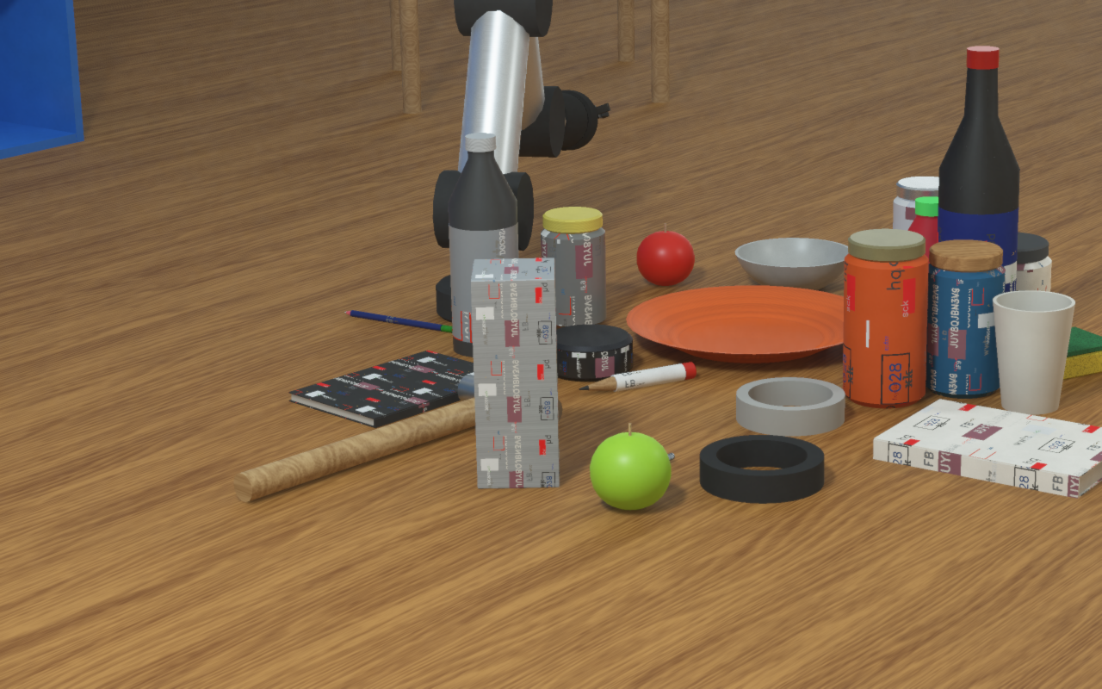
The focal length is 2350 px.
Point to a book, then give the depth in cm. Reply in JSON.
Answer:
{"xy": [389, 389], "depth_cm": 220.0}

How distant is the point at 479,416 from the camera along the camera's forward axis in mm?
1943

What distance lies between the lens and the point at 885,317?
211.2 centimetres

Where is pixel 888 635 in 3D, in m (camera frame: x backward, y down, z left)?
(-1.656, 0.205, -0.237)

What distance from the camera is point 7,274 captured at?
268.0 centimetres

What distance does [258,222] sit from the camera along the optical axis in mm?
2895

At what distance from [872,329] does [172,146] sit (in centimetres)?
150.9

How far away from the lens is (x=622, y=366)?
88.44 inches

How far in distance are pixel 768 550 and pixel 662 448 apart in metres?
0.137

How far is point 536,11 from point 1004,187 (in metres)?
0.539

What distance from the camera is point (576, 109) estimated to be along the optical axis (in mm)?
2793

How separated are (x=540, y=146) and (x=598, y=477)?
33.57 inches

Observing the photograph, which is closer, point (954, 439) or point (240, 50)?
point (954, 439)

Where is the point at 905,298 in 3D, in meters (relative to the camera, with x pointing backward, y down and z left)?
(-2.109, -0.041, -0.318)

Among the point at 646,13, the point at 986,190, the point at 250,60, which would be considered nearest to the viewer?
the point at 986,190

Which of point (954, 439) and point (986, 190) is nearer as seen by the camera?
point (954, 439)

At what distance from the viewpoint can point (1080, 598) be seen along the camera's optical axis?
1.712m

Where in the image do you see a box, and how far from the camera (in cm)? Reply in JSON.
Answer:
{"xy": [515, 373], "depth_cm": 193.2}

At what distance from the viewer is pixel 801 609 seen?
1.704 meters
